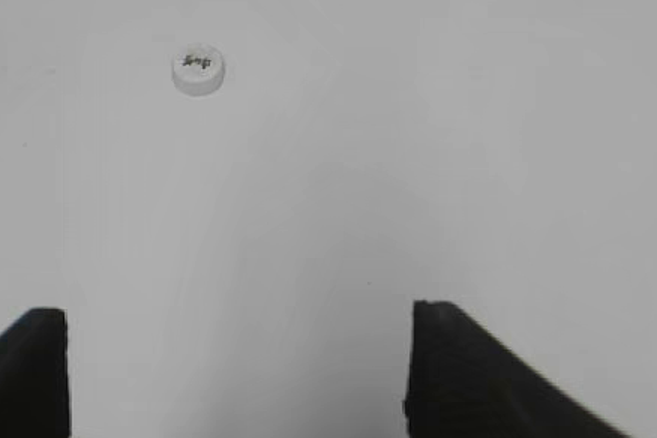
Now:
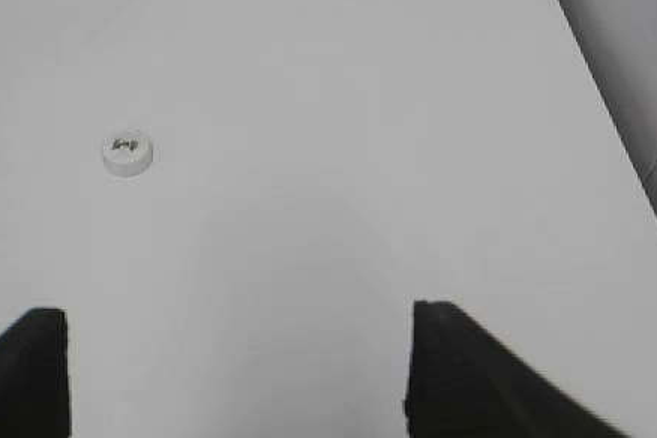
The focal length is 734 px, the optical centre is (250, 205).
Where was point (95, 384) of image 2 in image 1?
[142, 308]
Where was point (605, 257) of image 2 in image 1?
out of view
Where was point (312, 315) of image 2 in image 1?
[372, 266]
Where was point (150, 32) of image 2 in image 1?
out of view
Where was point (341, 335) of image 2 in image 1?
[399, 290]
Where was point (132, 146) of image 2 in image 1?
[204, 64]
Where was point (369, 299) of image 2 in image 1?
[435, 256]
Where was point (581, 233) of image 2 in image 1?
out of view
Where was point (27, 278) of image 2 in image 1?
[85, 191]
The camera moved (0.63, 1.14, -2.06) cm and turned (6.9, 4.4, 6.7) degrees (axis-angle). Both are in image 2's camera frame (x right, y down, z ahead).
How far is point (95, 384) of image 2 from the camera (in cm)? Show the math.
In image 1: (142, 308)
Lens distortion: small
With the camera's turn undone = (142, 308) rotated by (-6.9, -4.4, -6.7) degrees = (99, 418)
Disparity in y = 418 - 384 = 34 px
Pixels from centre = 418 - 205 = 213 px
Depth = (focal length × move down - pixels from centre × move ahead) / disparity = (734 × 1.14 - 213 × (-2.06)) / 34 = (836.76 - (-438.78)) / 34 = 1275.54 / 34 = 37.5 cm
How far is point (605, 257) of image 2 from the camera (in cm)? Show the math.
In image 1: out of view, so can't triangulate
Depth by eye ≈ 42.5 cm
